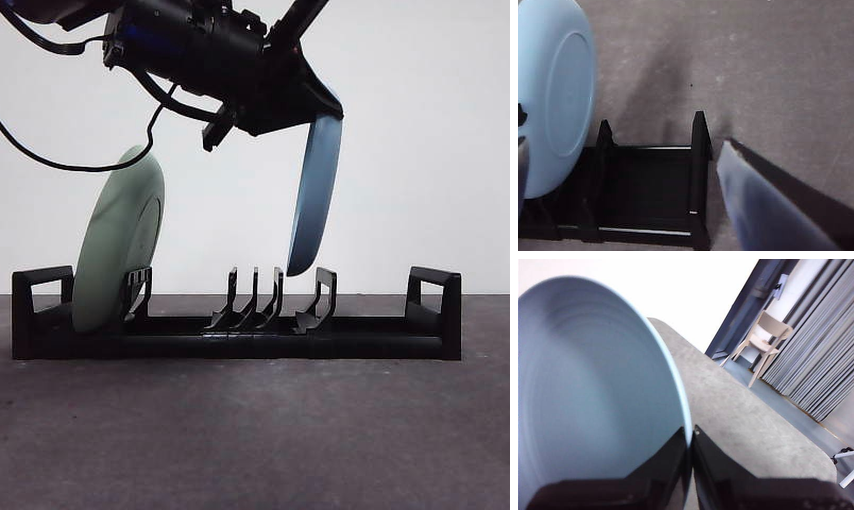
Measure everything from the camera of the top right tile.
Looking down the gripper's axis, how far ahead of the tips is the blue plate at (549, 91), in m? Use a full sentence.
Along the gripper's pointing direction, the blue plate at (549, 91) lies ahead of the fingertips by 0.222 meters.

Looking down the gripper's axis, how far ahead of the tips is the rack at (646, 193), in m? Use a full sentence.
Along the gripper's pointing direction, the rack at (646, 193) lies ahead of the fingertips by 0.279 meters.

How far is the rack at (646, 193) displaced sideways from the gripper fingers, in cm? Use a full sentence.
The off-center distance of the rack at (646, 193) from the gripper centerline is 2.5 centimeters to the right.

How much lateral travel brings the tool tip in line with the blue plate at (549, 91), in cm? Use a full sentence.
The lateral move that lines the hand up with the blue plate at (549, 91) is 6.7 centimeters to the left.

